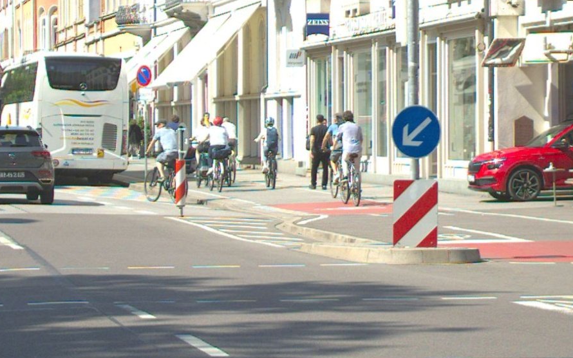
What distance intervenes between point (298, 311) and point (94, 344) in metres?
2.86

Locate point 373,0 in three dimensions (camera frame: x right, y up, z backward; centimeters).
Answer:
(219, 442, -5512)

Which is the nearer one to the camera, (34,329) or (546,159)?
(34,329)

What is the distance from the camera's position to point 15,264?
23700 mm

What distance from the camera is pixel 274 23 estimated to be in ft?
230

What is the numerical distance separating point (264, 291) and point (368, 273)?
8.80ft

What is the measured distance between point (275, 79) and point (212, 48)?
442 centimetres

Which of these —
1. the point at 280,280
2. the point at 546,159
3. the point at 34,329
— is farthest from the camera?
the point at 546,159

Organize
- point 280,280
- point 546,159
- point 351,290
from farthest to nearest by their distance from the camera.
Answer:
point 546,159 > point 280,280 > point 351,290

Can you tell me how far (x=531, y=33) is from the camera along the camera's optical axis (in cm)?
4406

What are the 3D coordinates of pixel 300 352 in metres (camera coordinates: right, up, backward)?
(0.09, -1.11, -14.23)

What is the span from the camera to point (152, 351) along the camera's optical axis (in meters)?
14.3

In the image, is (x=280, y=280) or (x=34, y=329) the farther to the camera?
(x=280, y=280)

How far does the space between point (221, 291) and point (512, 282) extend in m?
2.96

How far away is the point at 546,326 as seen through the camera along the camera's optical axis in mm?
16143

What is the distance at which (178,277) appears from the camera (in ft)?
70.8

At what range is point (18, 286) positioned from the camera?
2053cm

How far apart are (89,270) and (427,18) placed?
29303 millimetres

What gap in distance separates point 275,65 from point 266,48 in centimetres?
187

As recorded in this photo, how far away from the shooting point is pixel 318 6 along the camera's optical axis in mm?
62747

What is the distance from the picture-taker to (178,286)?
20415 mm

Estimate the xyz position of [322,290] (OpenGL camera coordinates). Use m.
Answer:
(0.32, -1.00, -19.80)
